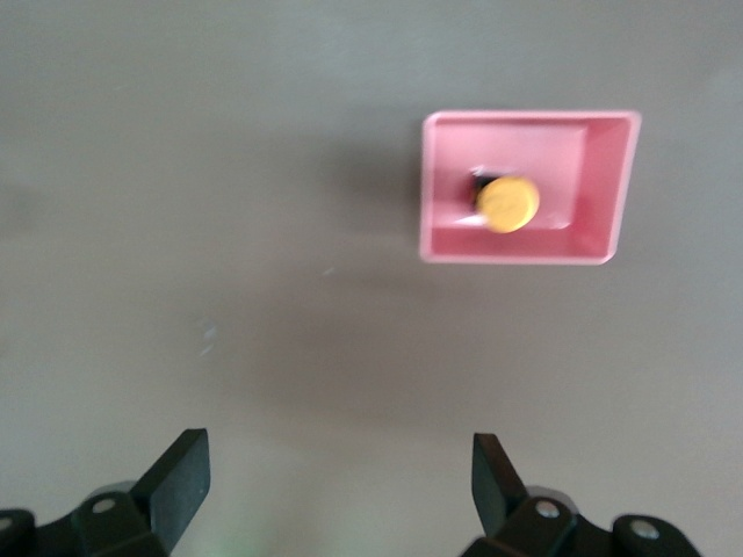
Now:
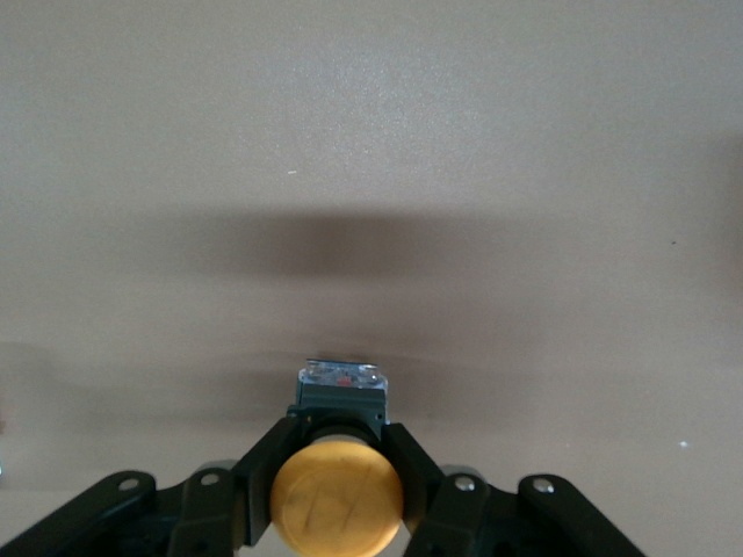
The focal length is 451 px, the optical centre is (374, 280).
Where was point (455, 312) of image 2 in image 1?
[204, 177]
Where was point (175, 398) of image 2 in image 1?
[61, 199]
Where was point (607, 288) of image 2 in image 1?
[283, 177]
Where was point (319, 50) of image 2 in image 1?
[133, 24]
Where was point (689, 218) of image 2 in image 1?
[326, 146]
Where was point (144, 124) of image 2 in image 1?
[43, 48]
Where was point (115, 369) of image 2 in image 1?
[30, 178]
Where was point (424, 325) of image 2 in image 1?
[188, 181]
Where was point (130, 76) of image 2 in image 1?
[35, 19]
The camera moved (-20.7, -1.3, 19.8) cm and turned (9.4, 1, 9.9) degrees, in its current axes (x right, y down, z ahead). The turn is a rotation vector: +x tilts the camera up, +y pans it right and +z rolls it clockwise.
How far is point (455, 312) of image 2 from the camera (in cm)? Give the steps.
Same point in image 1: (204, 177)
Lens distortion: small
With the camera's turn undone = (204, 177) rotated by (-9.4, -1, -9.9) degrees = (189, 283)
Parallax in x = 189 - 455 = -266 px
Pixels from centre = 189 - 374 = -185 px
Depth = (focal length * move right - pixels from centre * move ahead) / parallax = (451 * (-20.7) - (-185) * 19.8) / (-266) = (-9335.7 - (-3663)) / (-266) = -5672.7 / (-266) = 21.3 cm
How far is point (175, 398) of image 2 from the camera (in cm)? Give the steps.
Same point in image 1: (61, 199)
Lens distortion: small
With the camera's turn undone = (61, 199) rotated by (-9.4, -1, -9.9) degrees = (48, 329)
Parallax in x = 48 - 175 = -127 px
Pixels from centre = 48 - 374 = -326 px
Depth = (focal length * move right - pixels from centre * move ahead) / parallax = (451 * (-20.7) - (-326) * 19.8) / (-127) = (-9335.7 - (-6454.8)) / (-127) = -2880.9 / (-127) = 22.7 cm
